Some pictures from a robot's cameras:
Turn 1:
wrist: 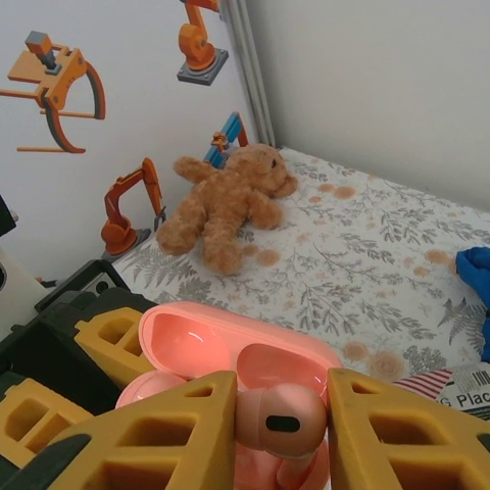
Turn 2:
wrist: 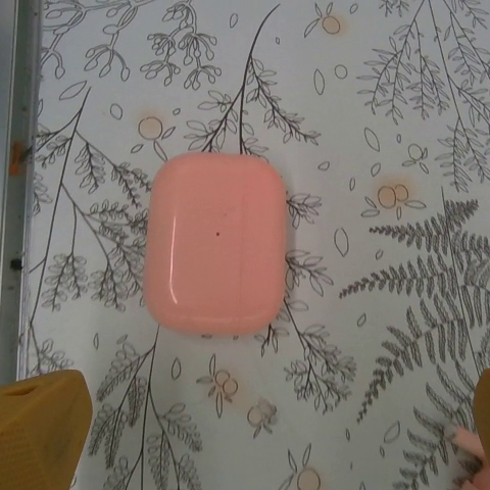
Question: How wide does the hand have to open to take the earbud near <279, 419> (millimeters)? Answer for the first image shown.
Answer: 19 millimetres.

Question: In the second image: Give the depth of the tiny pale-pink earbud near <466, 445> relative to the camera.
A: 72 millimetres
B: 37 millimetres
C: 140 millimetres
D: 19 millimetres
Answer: C

